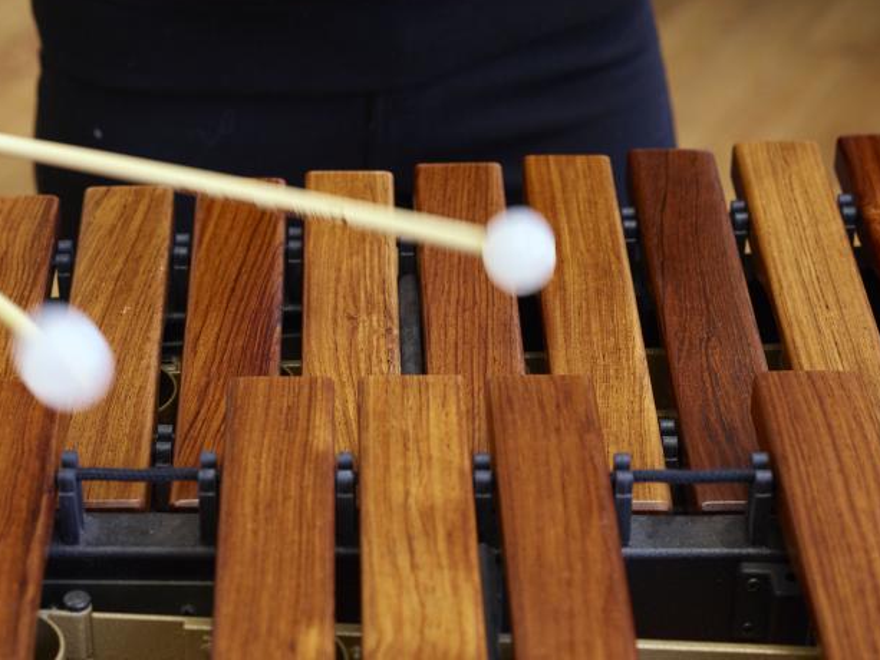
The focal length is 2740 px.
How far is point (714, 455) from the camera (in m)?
1.383
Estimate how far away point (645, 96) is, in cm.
178.3
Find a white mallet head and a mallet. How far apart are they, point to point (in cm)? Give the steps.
White mallet head: at (65, 360), depth ≈ 131.5 cm
Mallet: at (497, 243), depth ≈ 134.7 cm
Gap across the image ≈ 21.6 cm
Depth gap = 134.7 − 131.5 = 3.2 cm
Total distance = √(gap across the image² + depth gap²) = √(21.6² + 3.2²) = 21.8 cm
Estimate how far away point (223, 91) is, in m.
1.699
